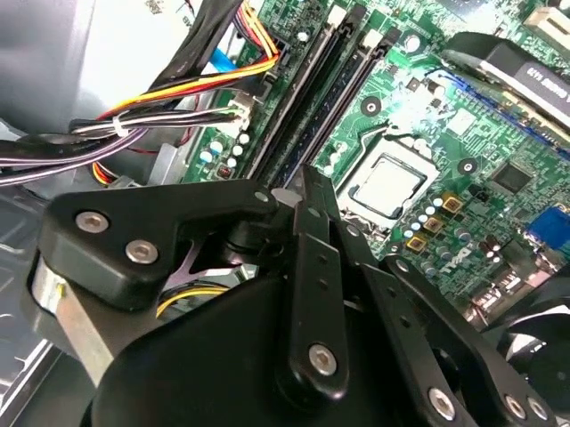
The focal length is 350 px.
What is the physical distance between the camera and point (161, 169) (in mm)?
241

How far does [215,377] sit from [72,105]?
9.40 inches

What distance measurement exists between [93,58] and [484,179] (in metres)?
0.261

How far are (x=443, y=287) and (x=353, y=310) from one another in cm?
21.4

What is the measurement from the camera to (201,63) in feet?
0.515

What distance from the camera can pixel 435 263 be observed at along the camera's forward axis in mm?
265

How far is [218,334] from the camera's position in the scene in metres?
0.068

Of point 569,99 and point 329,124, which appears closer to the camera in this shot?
point 569,99

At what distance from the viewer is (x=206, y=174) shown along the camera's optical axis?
23.7cm

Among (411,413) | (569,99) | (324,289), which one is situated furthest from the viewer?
(569,99)

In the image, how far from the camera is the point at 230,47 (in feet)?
0.659

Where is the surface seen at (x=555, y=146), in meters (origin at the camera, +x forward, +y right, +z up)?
(0.212, 0.165, 0.039)

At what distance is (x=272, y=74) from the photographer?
0.645ft

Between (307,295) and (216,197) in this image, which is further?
(216,197)

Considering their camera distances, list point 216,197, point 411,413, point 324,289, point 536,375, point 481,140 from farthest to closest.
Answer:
1. point 481,140
2. point 536,375
3. point 216,197
4. point 324,289
5. point 411,413

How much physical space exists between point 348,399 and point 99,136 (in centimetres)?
15.6

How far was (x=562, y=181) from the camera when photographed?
0.226 meters

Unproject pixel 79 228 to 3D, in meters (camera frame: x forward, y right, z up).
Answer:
(0.071, -0.042, -0.004)

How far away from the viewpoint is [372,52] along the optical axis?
7.04 inches

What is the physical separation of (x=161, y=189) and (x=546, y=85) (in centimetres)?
14.3

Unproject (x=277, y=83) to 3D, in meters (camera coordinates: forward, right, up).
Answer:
(0.203, -0.004, 0.073)

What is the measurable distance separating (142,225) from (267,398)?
0.046 metres

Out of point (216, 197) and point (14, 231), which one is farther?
point (14, 231)
